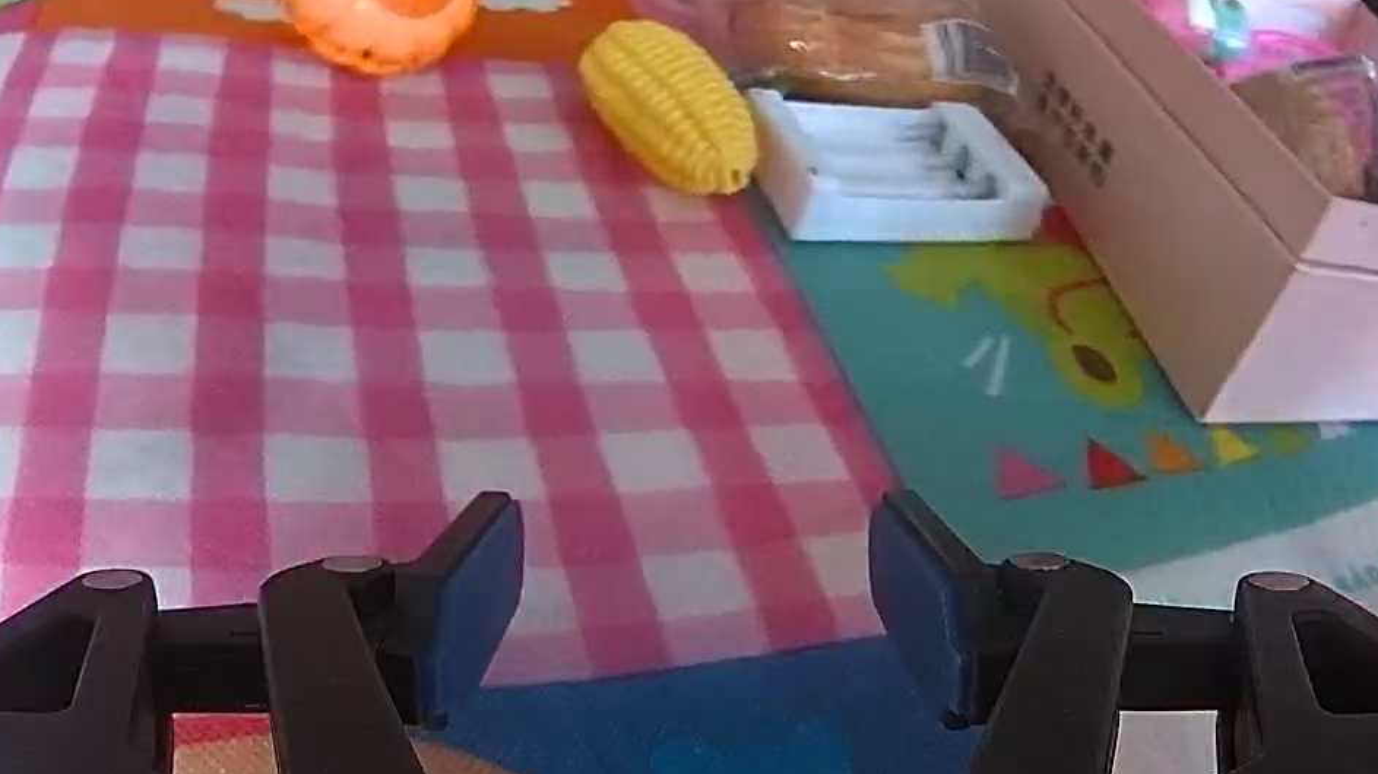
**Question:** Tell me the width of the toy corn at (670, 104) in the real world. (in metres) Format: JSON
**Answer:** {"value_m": 0.03}

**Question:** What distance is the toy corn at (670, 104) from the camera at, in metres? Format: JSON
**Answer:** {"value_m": 0.26}

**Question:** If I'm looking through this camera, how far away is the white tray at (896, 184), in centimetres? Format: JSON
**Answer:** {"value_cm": 29}

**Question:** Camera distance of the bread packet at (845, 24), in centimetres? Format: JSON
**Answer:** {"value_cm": 31}

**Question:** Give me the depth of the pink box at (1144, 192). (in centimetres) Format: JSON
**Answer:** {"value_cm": 27}

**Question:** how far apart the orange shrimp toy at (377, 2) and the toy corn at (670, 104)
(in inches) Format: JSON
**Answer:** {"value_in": 3}

